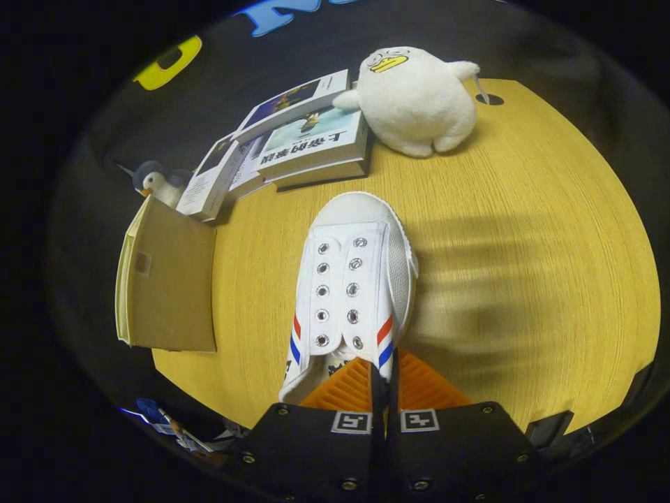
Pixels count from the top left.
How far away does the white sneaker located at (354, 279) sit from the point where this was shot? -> About 5.1 in from the camera.
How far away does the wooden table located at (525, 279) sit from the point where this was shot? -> About 6.7 in from the camera.
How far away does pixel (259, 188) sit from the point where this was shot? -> About 16.2 in from the camera.
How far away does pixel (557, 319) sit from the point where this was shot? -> About 5.4 in from the camera.
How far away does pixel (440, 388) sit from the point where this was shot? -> About 3.1 in from the camera.
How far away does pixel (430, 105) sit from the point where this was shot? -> About 7.4 in from the camera.
